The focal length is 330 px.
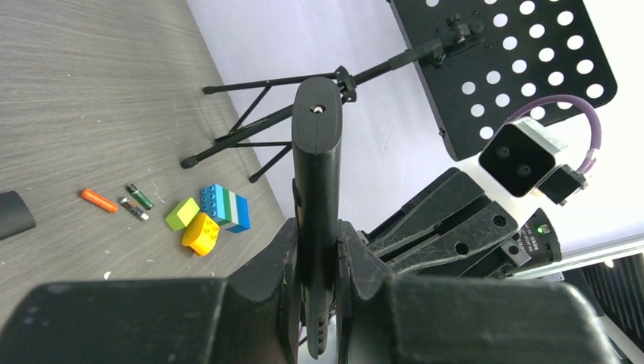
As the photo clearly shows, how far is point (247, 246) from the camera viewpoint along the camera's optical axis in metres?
0.666

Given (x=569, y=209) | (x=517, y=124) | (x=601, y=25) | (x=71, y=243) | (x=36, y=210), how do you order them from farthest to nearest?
(x=569, y=209)
(x=601, y=25)
(x=71, y=243)
(x=36, y=210)
(x=517, y=124)

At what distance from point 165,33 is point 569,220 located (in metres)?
1.014

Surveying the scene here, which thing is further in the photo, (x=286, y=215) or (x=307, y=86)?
(x=286, y=215)

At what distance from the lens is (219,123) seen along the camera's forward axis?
73.2cm

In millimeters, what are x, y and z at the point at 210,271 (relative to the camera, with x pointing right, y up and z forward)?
(-182, -145, 536)

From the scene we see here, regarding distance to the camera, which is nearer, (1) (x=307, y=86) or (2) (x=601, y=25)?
(1) (x=307, y=86)

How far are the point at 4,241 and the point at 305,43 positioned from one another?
2.249 feet

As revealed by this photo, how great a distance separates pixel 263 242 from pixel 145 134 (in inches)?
13.26

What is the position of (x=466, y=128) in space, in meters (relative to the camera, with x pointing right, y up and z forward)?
(0.260, 0.098, 0.587)

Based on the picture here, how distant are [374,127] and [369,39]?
0.681 feet

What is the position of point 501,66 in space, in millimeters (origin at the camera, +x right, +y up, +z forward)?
(311, 202, 563)

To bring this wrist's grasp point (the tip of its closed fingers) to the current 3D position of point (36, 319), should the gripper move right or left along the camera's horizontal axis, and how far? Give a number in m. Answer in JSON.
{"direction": "left", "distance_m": 0.025}

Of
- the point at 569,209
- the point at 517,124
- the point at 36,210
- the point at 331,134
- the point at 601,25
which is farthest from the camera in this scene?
the point at 569,209

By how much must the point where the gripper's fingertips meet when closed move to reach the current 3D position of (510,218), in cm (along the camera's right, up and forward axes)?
(12.0, -0.4, 5.3)

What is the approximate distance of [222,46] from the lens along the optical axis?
826mm

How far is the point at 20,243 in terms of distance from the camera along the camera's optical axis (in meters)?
0.306

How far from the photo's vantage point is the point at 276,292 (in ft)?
0.214

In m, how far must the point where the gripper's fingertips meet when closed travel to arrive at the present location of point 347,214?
0.748

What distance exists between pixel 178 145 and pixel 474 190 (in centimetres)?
50.3

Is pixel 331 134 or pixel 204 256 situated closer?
pixel 331 134

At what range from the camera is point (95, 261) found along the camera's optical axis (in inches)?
14.38

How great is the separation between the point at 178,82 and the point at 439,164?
62.2 centimetres

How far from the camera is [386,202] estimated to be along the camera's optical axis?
0.864 m

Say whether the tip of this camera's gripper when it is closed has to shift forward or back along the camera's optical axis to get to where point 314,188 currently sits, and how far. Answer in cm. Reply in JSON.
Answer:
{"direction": "back", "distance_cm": 5.8}

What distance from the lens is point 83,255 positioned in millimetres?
355

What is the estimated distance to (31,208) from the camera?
324 mm
